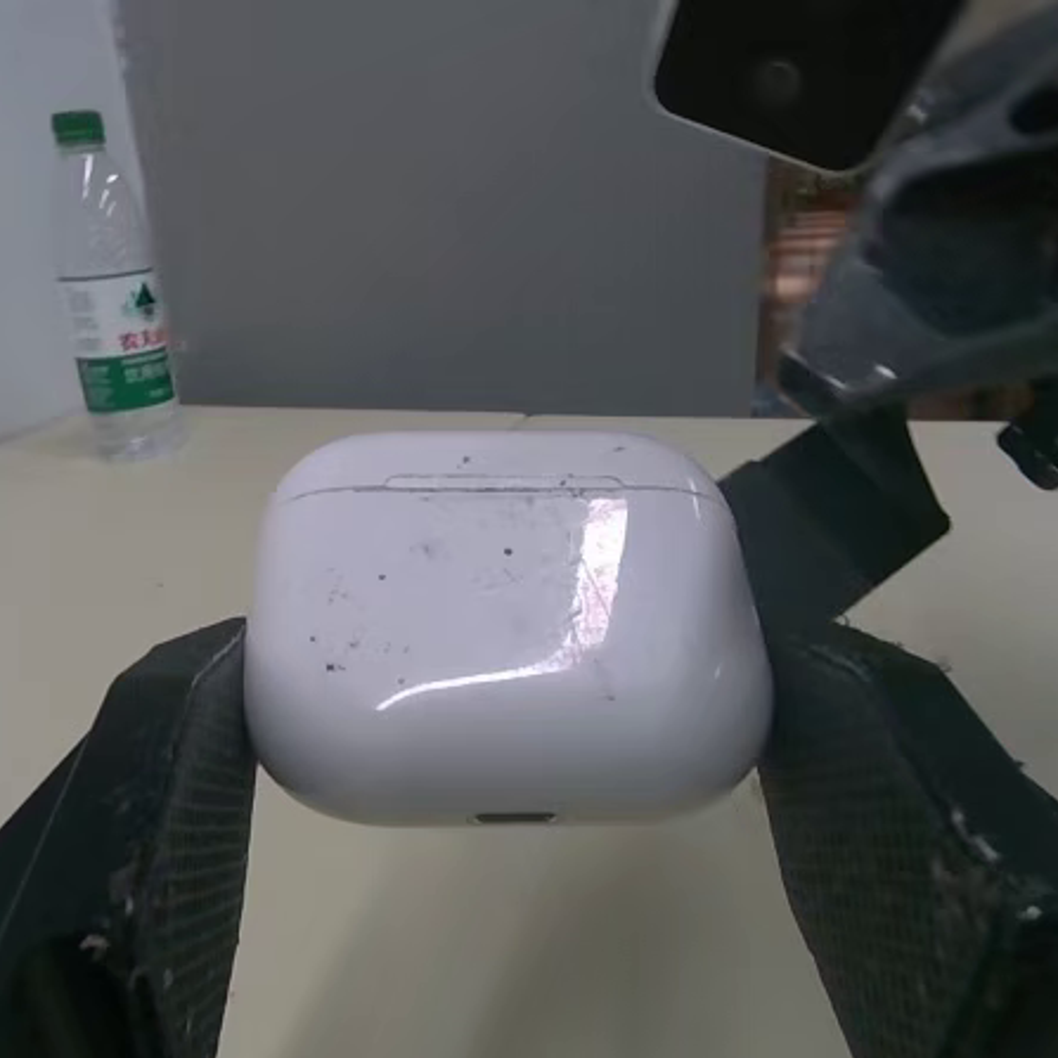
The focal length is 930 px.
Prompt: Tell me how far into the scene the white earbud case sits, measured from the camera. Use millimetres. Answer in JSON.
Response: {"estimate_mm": 83}

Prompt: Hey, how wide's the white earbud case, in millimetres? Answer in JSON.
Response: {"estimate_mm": 48}

